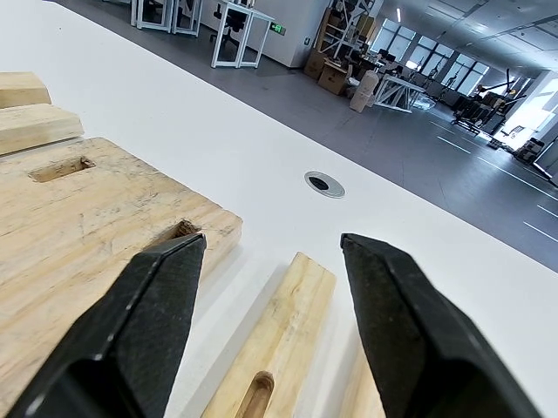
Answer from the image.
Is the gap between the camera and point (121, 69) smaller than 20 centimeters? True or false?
False.
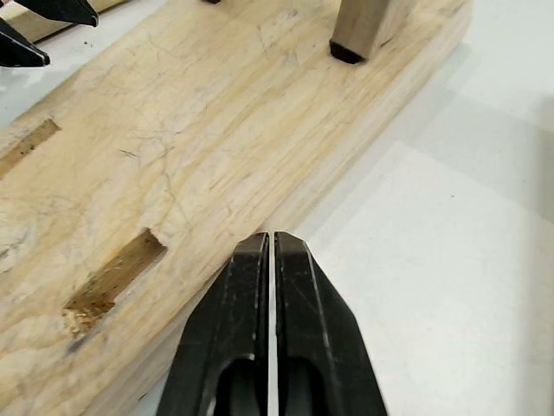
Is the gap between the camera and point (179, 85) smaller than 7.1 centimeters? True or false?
False.
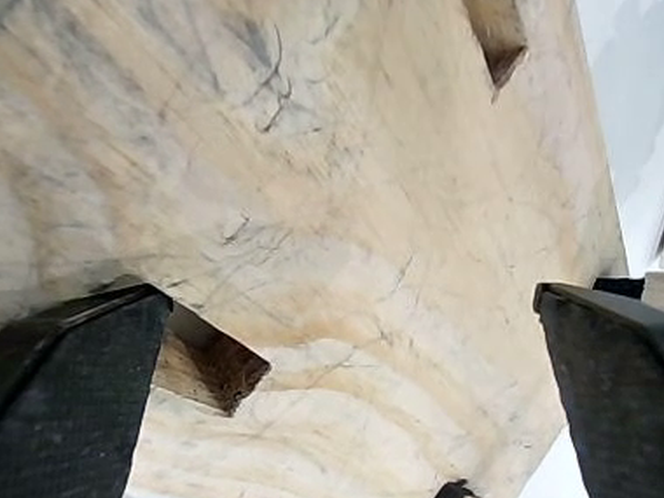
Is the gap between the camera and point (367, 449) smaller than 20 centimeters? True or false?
True.
